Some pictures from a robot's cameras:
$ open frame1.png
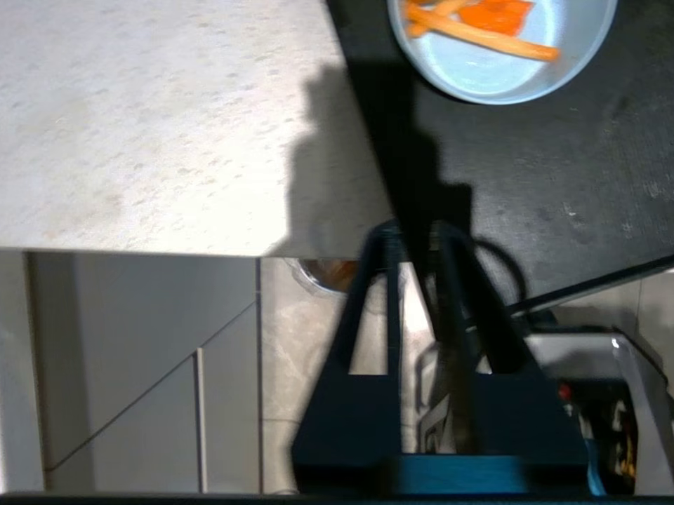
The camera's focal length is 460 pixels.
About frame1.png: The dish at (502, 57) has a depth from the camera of 27.1 cm.
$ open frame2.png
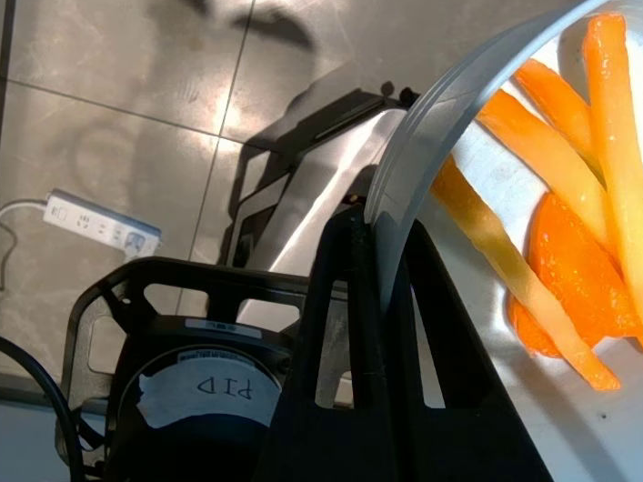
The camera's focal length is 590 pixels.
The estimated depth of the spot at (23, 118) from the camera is 105.0 cm.
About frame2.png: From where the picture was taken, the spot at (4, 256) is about 114.8 cm away.
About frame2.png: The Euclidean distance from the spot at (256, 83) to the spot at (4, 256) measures 59.3 cm.
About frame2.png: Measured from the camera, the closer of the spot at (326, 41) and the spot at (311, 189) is the spot at (311, 189).
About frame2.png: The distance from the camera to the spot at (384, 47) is 107.7 cm.
